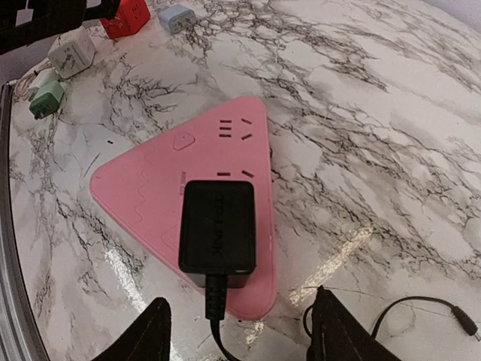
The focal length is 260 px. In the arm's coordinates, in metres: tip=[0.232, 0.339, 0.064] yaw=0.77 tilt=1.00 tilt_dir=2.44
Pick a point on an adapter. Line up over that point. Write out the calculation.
Adapter: at (218, 227)
Spot straight below the gripper: (237, 310)
Offset right in the picture: about -0.003 m
Offset up in the picture: about 0.027 m
Picture right, in the arm's axes = (cos(yaw), sin(yaw)) = (cos(0.77), sin(0.77)) = (0.718, 0.696)
Picture up, in the arm's axes = (-sin(yaw), cos(yaw)) = (-0.696, 0.718)
Move = offset right * picture right + offset up * picture up = -0.003 * (0.718, 0.696) + 0.027 * (-0.696, 0.718) = (-0.021, 0.017) m
New position = tip + move = (0.232, 0.339) + (-0.021, 0.017) = (0.211, 0.356) m
Distance to move = sqrt((-0.021)^2 + 0.017^2) = 0.027 m
Lined up to begin with (within 0.02 m)? 0.027 >= 0.02, so no
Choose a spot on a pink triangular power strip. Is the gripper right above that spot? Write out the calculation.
Pink triangular power strip: at (221, 144)
Spot straight below the gripper: (237, 310)
Offset right in the picture: about -0.012 m
Offset up in the picture: about 0.100 m
Picture right, in the arm's axes = (cos(yaw), sin(yaw)) = (cos(0.77), sin(0.77)) = (0.718, 0.696)
Picture up, in the arm's axes = (-sin(yaw), cos(yaw)) = (-0.696, 0.718)
Move = offset right * picture right + offset up * picture up = -0.012 * (0.718, 0.696) + 0.100 * (-0.696, 0.718) = (-0.078, 0.063) m
New position = tip + move = (0.232, 0.339) + (-0.078, 0.063) = (0.154, 0.402) m
Distance to move = sqrt((-0.078)^2 + 0.063^2) = 0.100 m
Lined up (within 0.02 m)? 0.100 >= 0.02, so no
